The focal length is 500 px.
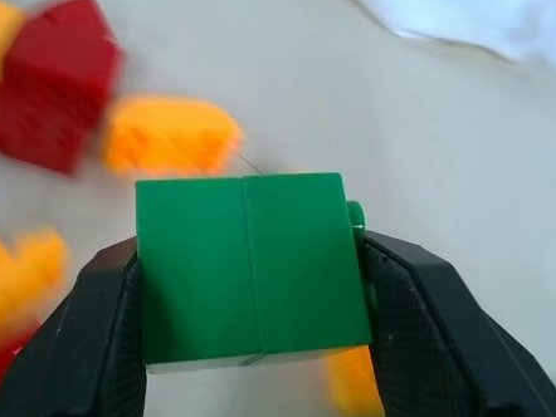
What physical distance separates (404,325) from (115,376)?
4.3 cm

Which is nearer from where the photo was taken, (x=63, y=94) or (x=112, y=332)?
(x=112, y=332)

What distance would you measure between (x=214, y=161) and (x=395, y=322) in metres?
0.164

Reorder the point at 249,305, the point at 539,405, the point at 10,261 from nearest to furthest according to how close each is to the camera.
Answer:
the point at 539,405 < the point at 249,305 < the point at 10,261

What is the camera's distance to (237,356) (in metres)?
0.084

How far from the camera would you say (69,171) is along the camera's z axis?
0.198 metres

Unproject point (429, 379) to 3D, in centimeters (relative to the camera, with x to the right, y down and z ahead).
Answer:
(2.0, 2.3, 6.9)

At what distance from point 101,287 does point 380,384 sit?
52mm

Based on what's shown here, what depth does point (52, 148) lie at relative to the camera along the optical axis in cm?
18.7

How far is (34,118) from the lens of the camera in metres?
0.190

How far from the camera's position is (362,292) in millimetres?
92

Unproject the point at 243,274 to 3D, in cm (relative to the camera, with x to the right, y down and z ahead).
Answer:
(-0.6, 1.2, 8.9)

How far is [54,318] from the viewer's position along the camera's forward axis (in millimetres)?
67

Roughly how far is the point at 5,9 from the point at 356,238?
188 millimetres

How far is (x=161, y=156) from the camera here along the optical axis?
0.705 ft

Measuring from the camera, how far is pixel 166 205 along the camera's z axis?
0.091 metres

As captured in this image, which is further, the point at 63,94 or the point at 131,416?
the point at 63,94

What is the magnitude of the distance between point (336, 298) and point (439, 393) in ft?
0.089

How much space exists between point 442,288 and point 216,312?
37mm

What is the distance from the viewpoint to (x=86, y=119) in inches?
7.92

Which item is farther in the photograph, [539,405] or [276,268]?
[276,268]

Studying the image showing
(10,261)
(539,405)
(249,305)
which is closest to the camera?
(539,405)

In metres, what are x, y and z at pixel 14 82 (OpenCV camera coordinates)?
(-0.108, -0.052, 0.194)
